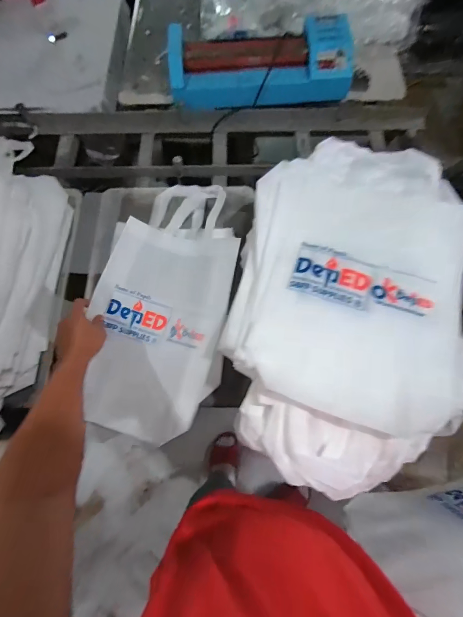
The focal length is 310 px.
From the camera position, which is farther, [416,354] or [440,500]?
[440,500]

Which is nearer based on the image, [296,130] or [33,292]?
[33,292]

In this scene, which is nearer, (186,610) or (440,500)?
(186,610)

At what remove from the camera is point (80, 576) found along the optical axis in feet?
4.060

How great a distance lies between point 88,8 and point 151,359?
123.9cm

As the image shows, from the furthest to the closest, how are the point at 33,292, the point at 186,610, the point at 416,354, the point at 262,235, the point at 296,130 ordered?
the point at 296,130, the point at 33,292, the point at 262,235, the point at 416,354, the point at 186,610

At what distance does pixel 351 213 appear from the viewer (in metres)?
0.597

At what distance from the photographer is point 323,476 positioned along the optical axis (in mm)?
438

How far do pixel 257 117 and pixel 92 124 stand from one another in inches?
19.68

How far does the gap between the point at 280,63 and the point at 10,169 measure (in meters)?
0.754

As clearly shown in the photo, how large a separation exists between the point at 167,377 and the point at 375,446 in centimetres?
37.7

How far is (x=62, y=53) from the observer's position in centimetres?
103.5

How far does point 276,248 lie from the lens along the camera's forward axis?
57.1cm

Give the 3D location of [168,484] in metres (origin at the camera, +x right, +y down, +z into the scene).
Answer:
(-0.262, 0.734, 1.292)

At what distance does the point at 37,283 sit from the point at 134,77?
78.4 cm

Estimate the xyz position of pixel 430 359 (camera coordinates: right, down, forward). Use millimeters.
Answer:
(287, 74, 447)

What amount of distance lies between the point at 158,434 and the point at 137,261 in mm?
355

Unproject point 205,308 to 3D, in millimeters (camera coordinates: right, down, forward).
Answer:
(-53, 0, 624)

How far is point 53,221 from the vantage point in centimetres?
72.5

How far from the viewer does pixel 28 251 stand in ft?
2.118

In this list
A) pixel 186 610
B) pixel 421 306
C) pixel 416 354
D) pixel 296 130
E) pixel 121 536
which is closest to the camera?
pixel 186 610

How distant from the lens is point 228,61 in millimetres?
919

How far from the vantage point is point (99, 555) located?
1.257 meters
